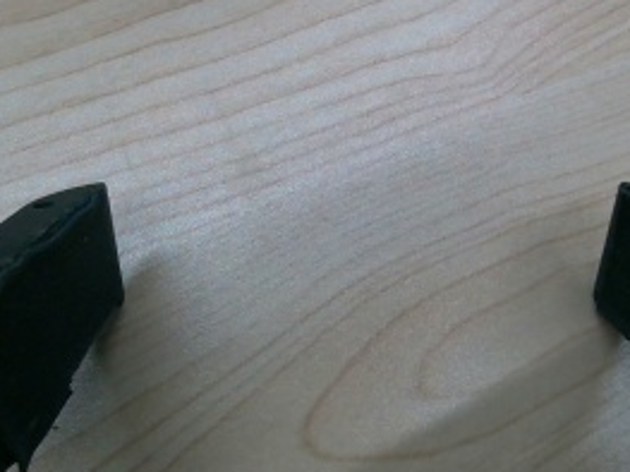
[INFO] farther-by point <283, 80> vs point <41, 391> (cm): 5
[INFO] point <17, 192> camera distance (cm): 10
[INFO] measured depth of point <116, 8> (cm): 12
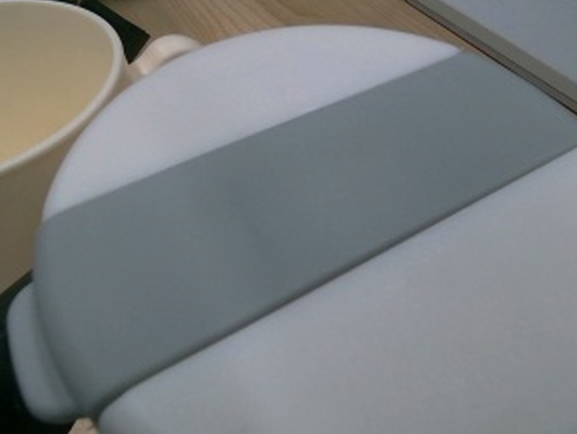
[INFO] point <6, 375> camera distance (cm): 6
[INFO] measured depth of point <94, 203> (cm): 6
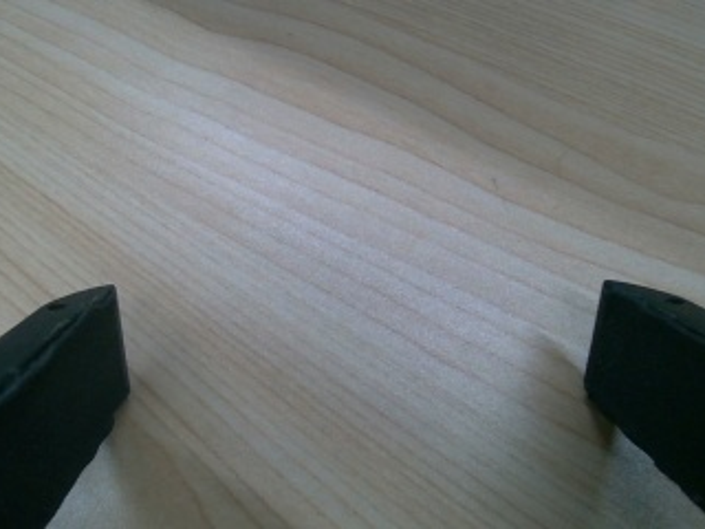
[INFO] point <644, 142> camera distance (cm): 13
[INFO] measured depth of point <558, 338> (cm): 11
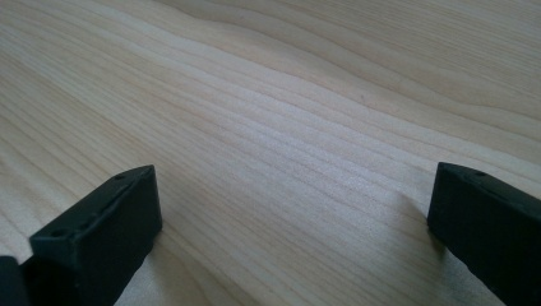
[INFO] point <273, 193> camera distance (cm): 10
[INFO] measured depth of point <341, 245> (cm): 9
